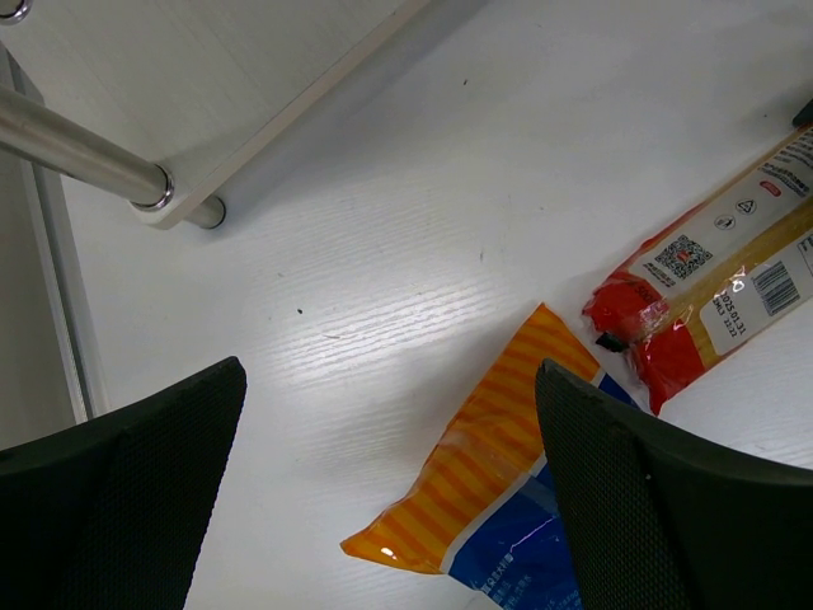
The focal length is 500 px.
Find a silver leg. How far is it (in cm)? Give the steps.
Position in the image: (76, 149)
Endpoints: (69, 175), (90, 132)
Size in pixels = sqrt((90 - 69)**2 + (175 - 132)**2) = 48 px
True size ~ 2.3 cm
Distance = focal length * true size / size in pixels = 500 * 2.3 / 48 = 24.0 cm
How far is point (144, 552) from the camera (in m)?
0.09
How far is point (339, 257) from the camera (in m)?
0.35
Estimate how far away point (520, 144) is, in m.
0.34
